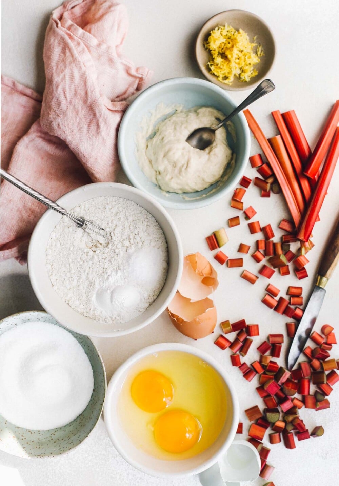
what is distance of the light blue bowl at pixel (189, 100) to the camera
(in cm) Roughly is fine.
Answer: 63 centimetres
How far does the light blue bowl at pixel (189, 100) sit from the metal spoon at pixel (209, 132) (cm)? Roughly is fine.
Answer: 4 centimetres
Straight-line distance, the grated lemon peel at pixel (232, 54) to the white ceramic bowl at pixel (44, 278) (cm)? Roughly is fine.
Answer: 29 centimetres
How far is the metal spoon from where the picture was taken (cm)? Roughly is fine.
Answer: 62 centimetres
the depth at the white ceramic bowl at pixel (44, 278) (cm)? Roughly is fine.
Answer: 59 centimetres
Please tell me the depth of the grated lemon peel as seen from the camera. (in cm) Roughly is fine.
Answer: 62 centimetres
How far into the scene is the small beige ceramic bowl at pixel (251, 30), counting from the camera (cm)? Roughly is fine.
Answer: 63 centimetres
